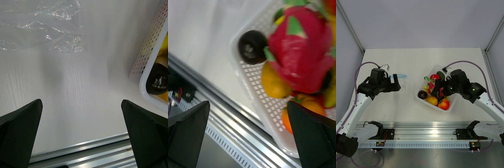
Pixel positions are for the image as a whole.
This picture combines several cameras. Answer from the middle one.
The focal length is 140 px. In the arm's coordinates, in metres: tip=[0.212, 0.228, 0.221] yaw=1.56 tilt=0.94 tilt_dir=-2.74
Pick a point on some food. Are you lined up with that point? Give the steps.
Food: at (299, 49)
Where the gripper would land if lowered straight down: (278, 94)
Offset right in the picture ~ 0.044 m
Offset up in the picture ~ 0.063 m
Picture right, in the arm's axes = (cos(yaw), sin(yaw)) = (cos(1.56), sin(1.56)) = (0.011, 1.000)
Picture up, in the arm's axes = (-sin(yaw), cos(yaw)) = (-1.000, 0.011)
Move = offset right * picture right + offset up * picture up = 0.044 * (0.011, 1.000) + 0.063 * (-1.000, 0.011) = (-0.063, 0.045) m
New position = tip + move = (0.212, 0.228) + (-0.063, 0.045) = (0.149, 0.273) m
Distance to move = sqrt((-0.063)**2 + 0.045**2) = 0.077 m
Lined up (within 0.02 m)? 0.077 >= 0.02, so no
